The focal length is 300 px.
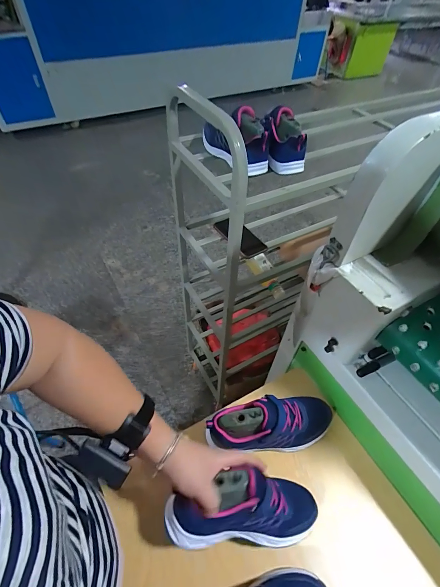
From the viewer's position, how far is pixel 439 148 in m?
0.386

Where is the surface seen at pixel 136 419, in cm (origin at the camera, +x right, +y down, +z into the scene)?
(-10.9, 16.4, 39.1)

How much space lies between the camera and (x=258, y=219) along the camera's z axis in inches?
34.79

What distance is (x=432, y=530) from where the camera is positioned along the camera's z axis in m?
0.522

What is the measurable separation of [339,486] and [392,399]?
190 millimetres

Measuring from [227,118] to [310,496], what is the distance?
64.1cm

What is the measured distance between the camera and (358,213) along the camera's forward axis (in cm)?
42.0

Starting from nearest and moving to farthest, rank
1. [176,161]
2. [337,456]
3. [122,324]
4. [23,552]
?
[23,552] → [337,456] → [176,161] → [122,324]

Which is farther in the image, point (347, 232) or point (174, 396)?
point (174, 396)

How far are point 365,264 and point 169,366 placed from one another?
3.981 feet

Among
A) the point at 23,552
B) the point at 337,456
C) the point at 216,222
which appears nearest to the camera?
the point at 23,552

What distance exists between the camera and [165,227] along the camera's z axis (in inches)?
89.77

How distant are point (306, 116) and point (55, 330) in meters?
0.837

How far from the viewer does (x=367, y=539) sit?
498 mm

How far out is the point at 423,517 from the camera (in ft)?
1.750

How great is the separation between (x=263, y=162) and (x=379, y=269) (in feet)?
0.965

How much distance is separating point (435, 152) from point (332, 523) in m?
0.595

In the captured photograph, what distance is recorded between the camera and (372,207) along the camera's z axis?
411 mm

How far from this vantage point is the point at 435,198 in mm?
454

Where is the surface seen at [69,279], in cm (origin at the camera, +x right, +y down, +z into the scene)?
(-93.8, -8.8, 185.6)

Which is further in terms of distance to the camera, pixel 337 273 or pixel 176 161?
pixel 176 161

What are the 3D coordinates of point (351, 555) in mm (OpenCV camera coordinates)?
(212, 423, 482)

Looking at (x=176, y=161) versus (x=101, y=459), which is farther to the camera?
(x=176, y=161)
